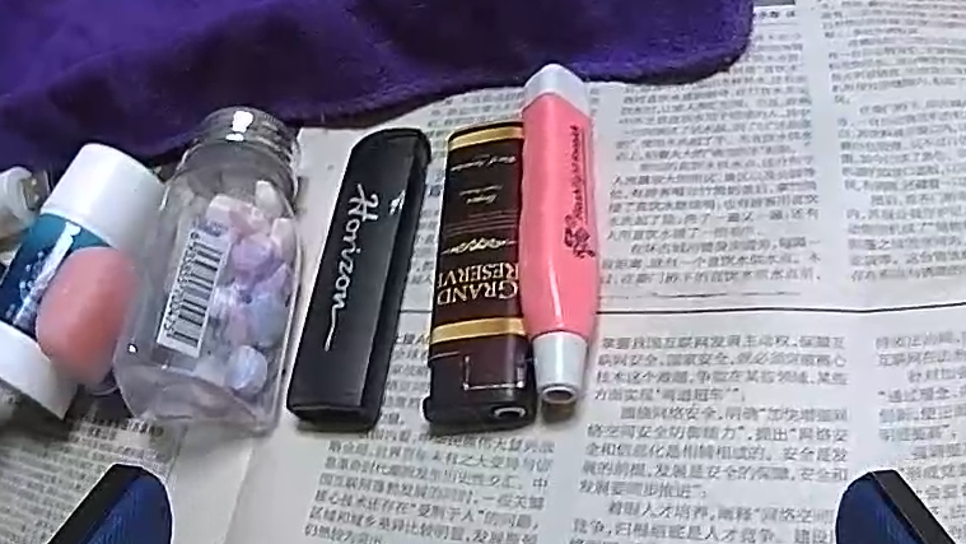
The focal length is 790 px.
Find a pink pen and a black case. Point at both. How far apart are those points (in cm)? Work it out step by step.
Pink pen: at (555, 215), depth: about 16.8 cm
Black case: at (364, 268), depth: about 18.1 cm
Offset in the image plane: about 4.5 cm
Depth offset = 18.1 - 16.8 = 1.3 cm
Total distance = sqrt(offset in the image plane^2 + depth offset^2) = sqrt(4.5^2 + 1.3^2) = 4.7 cm
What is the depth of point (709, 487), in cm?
13.8
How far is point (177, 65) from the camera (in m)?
0.227
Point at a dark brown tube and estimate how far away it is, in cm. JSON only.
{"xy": [477, 348], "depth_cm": 15.9}
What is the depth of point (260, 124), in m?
0.200
